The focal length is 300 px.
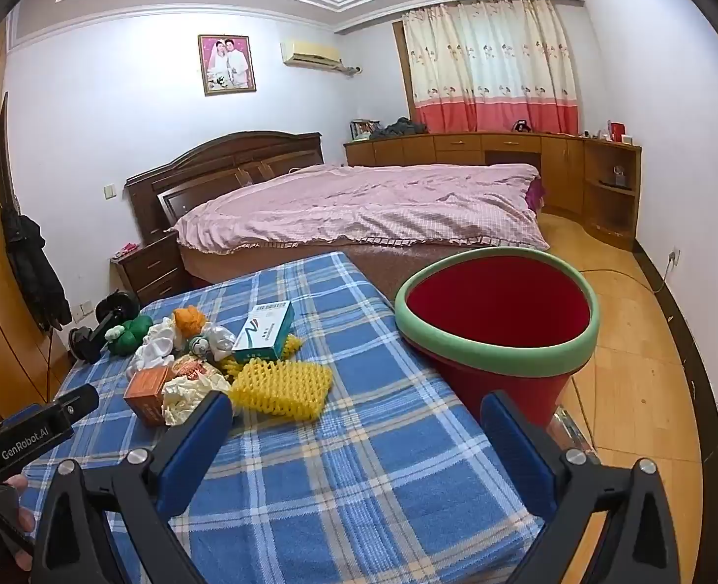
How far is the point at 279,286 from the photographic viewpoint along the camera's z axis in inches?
19.15

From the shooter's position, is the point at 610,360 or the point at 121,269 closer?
the point at 610,360

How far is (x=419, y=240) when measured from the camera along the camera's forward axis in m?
0.841

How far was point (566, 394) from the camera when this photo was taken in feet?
2.545

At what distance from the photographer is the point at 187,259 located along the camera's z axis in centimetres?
165.0

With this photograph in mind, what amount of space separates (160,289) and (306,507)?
1.903 meters

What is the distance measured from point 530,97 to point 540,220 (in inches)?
54.46

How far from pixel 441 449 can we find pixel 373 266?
771 millimetres

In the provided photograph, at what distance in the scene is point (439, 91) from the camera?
8.772ft

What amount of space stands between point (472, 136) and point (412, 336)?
3.036 metres

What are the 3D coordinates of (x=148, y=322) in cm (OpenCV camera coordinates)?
(-34.9, 4.6, 41.0)

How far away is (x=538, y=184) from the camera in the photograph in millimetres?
1764

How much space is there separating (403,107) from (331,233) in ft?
9.954

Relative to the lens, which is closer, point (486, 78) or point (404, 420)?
point (404, 420)

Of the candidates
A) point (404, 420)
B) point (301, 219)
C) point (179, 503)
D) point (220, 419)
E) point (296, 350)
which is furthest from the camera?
point (301, 219)

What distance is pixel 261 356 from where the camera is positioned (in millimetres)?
283

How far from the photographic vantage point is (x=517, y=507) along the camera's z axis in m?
0.131

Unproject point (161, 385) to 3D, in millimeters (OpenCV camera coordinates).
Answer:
(-188, 86, 232)

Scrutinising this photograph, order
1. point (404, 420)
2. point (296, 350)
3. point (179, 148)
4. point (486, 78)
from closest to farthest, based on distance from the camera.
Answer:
1. point (404, 420)
2. point (296, 350)
3. point (179, 148)
4. point (486, 78)

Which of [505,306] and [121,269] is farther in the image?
[121,269]

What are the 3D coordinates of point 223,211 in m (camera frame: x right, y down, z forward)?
(-0.860, -0.516, 1.738)

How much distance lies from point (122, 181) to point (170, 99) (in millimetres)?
758

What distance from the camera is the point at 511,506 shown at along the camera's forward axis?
0.133 metres
